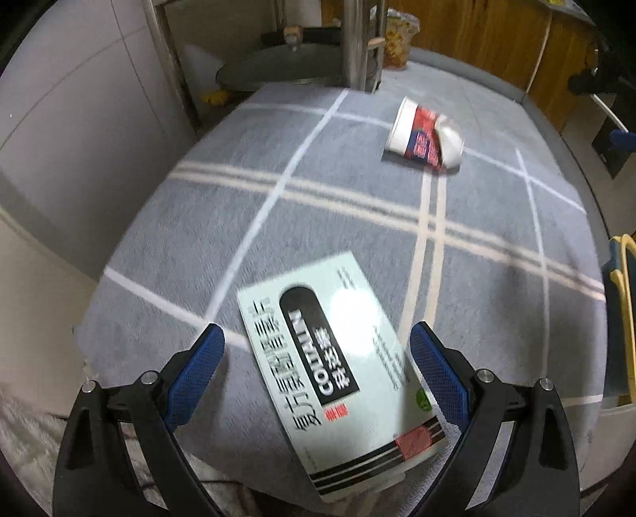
the camera and the flat medicine box near (338, 374) more than 6 cm apart?
a. No b. Yes
Answer: b.
What's the spatial distance between the flat medicine box near (338, 374) and the grey plaid mat near (338, 223)?
a. 23.3 cm b. 10.1 cm c. 6.7 cm d. 15.3 cm
Answer: b.
The grey plaid mat near (338, 223) is less than 11 cm from camera, true?
a. Yes b. No
Answer: b.
